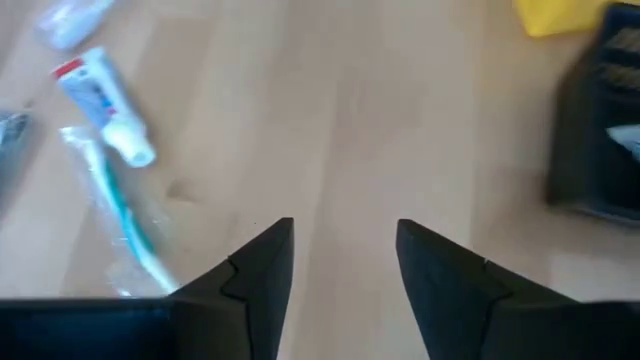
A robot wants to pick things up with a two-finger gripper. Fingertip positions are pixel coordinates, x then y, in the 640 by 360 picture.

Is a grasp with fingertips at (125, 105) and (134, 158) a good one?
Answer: No

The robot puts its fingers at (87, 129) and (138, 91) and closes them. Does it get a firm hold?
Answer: Yes

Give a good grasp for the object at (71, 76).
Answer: [[81, 131], [142, 84]]

